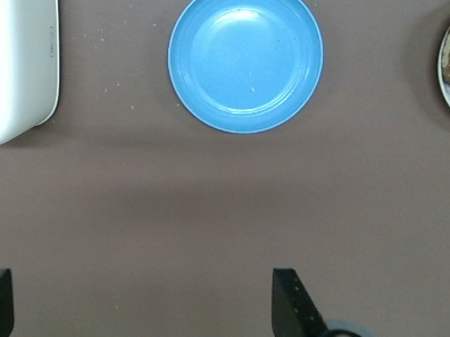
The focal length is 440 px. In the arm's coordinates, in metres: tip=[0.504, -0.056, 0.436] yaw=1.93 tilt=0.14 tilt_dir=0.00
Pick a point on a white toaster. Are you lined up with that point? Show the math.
White toaster: pixel (22, 38)
Spot straight below the gripper: (179, 89)
Gap right in the picture ≈ -0.159 m
Gap up in the picture ≈ 0.076 m
Picture right, in the arm's axes = (cos(yaw), sin(yaw)) = (cos(1.93), sin(1.93)) = (-0.352, 0.936)
Picture up, in the arm's axes = (-sin(yaw), cos(yaw)) = (-0.936, -0.352)
Move = gap right × picture right + gap up × picture up = -0.159 × (-0.352, 0.936) + 0.076 × (-0.936, -0.352) = (-0.015, -0.176) m
Goal = tip + move = (0.504, -0.056) + (-0.015, -0.176) = (0.489, -0.232) m
Distance to move = √((-0.015)² + (-0.176)²) = 0.177 m
Lined up (within 0.02 m)? 0.177 ≥ 0.02, so no
